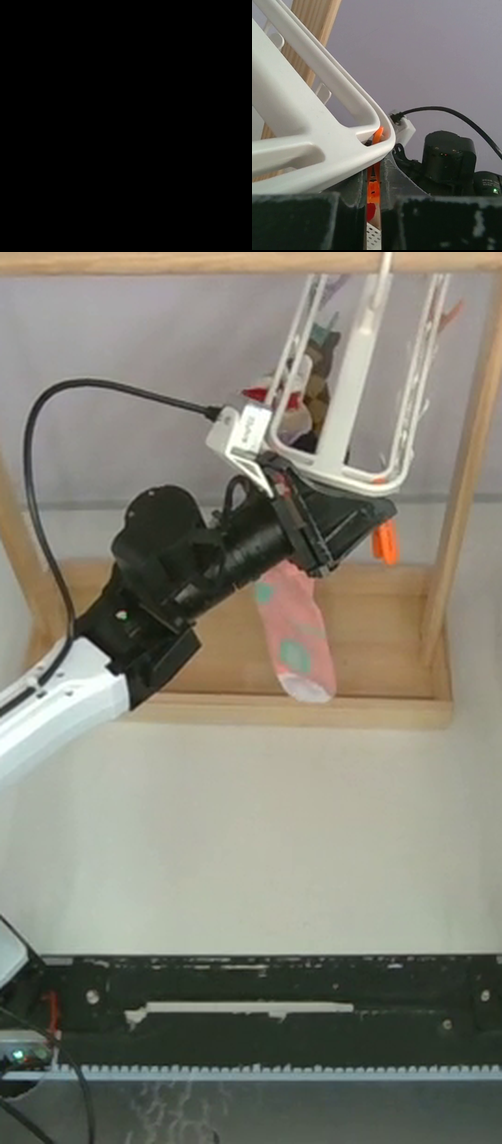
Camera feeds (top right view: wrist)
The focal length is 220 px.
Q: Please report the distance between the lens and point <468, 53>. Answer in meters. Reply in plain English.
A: Point <468, 53> has a depth from the camera of 0.579 meters.
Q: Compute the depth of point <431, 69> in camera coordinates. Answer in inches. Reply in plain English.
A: From the viewpoint of this photo, point <431, 69> is 24.6 inches away.
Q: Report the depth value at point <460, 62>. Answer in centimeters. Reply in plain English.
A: The range from the camera to point <460, 62> is 59.3 centimeters.
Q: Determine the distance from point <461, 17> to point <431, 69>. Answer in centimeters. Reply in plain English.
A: The vector from point <461, 17> to point <431, 69> has a length of 14.5 centimeters.
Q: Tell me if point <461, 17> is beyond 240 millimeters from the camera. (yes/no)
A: Yes.
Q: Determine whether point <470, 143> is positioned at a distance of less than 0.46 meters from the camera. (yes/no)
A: Yes.
